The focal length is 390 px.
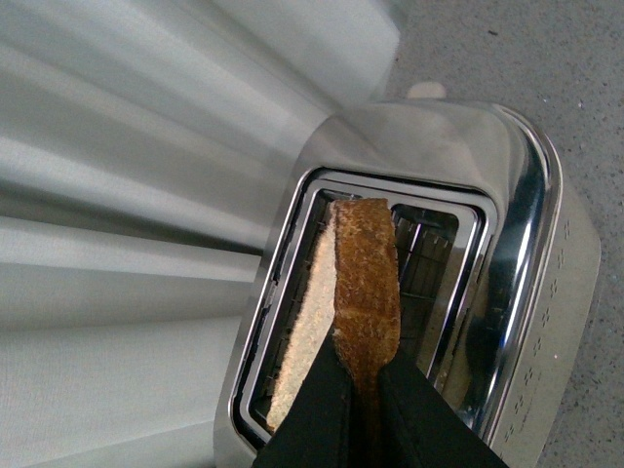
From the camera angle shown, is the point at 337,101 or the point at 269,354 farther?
the point at 337,101

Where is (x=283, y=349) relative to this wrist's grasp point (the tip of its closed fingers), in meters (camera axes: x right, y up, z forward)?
(-0.025, -0.044, 0.131)

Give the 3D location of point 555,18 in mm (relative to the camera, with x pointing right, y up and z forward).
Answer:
(208, 190, 330)

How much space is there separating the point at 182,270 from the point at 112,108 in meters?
0.14

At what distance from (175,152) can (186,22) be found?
99 mm

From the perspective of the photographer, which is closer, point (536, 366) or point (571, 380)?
point (536, 366)

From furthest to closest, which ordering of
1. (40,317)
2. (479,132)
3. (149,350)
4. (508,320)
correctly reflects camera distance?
(149,350)
(40,317)
(479,132)
(508,320)

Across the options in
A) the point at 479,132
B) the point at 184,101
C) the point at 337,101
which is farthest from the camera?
the point at 337,101

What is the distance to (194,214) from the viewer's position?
0.33 meters

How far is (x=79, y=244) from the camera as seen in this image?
264 mm

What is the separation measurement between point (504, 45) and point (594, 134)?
122mm

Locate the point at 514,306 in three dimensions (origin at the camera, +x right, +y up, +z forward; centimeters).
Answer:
(7.7, -2.6, 14.6)

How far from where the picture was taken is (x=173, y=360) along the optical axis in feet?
1.05

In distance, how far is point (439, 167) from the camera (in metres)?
0.17

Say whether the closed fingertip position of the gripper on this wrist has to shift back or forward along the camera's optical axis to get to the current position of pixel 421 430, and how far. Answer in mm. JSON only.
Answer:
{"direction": "back", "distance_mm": 37}

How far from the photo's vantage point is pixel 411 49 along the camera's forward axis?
421 millimetres

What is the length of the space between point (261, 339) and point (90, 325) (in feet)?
0.49

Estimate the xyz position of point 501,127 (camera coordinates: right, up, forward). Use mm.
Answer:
(79, 47, 161)

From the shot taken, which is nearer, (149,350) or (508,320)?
(508,320)

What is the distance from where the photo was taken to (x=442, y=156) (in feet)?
0.57

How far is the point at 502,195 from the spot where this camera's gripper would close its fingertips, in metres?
0.10

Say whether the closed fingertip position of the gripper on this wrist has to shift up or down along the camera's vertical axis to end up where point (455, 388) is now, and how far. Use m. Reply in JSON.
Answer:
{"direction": "down", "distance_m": 0.036}

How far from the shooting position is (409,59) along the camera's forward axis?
422 millimetres

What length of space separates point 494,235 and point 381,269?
0.09 meters

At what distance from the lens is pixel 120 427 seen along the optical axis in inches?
11.53

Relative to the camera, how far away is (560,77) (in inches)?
12.48

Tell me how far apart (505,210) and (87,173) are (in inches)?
10.16
